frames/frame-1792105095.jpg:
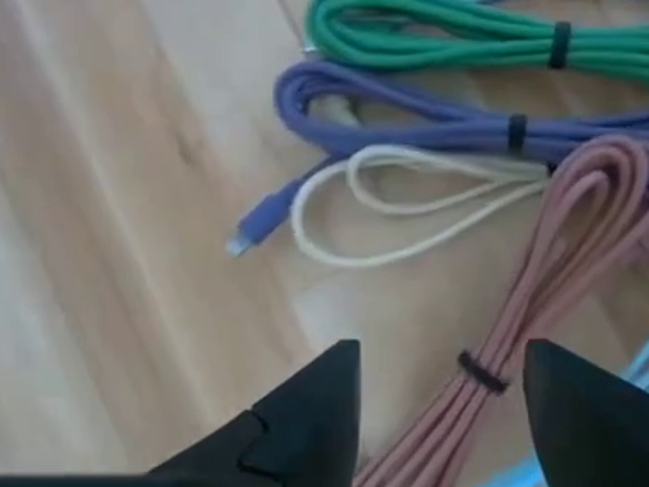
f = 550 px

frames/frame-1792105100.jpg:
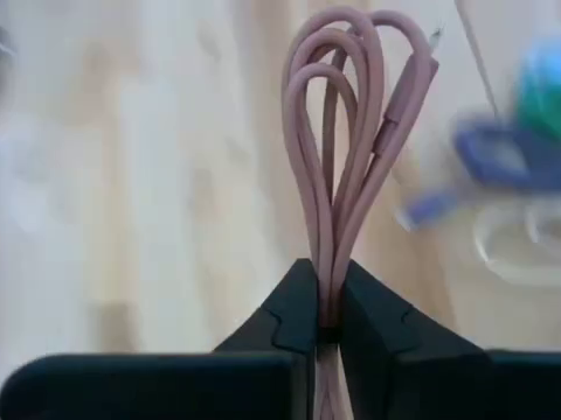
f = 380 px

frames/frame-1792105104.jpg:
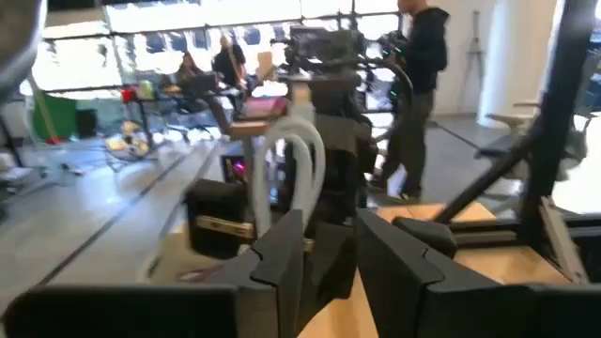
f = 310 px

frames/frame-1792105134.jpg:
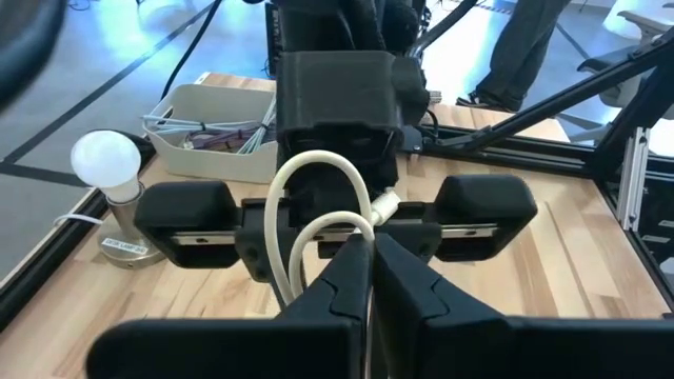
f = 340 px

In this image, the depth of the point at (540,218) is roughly 49.7 cm.
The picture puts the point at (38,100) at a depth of 212.6 cm.
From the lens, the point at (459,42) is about 308.7 cm away.
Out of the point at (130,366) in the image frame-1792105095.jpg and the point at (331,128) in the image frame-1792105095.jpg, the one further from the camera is the point at (130,366) in the image frame-1792105095.jpg.
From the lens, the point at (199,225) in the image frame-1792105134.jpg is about 15.2 cm away.
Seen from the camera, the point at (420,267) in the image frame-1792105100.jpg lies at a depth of 17.9 cm.
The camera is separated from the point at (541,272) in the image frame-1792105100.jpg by 16.2 cm.
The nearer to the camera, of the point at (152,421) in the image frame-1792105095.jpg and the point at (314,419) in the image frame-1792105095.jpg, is the point at (314,419) in the image frame-1792105095.jpg.
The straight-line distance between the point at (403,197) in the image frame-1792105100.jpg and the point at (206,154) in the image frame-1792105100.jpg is 11.6 cm.
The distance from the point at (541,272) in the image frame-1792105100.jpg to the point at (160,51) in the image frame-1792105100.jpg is 25.1 cm.
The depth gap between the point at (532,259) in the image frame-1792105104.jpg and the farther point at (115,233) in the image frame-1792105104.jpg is 188.1 cm.
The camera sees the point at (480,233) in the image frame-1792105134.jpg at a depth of 17.6 cm.
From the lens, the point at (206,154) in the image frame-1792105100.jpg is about 22.7 cm away.
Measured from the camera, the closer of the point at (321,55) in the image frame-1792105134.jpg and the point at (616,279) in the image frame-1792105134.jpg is the point at (321,55) in the image frame-1792105134.jpg.
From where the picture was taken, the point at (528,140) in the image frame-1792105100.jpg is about 16.2 cm away.
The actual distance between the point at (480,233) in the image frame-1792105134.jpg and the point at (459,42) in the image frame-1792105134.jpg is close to 338.3 cm.
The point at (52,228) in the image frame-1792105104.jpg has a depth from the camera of 257.3 cm.
